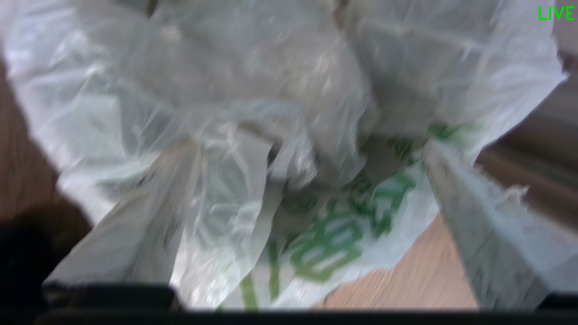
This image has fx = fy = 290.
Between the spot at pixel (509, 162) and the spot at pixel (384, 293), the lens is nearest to the spot at pixel (509, 162).
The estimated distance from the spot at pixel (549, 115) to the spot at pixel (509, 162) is 6.6cm.
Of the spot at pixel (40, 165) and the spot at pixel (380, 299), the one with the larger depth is the spot at pixel (380, 299).
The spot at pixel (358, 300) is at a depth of 66.1cm.
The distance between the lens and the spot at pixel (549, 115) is 33.4cm.
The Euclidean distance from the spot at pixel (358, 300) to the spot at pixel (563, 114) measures 52.2cm.
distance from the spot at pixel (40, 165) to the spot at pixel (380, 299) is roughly 69.4cm
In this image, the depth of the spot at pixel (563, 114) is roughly 32.4cm.
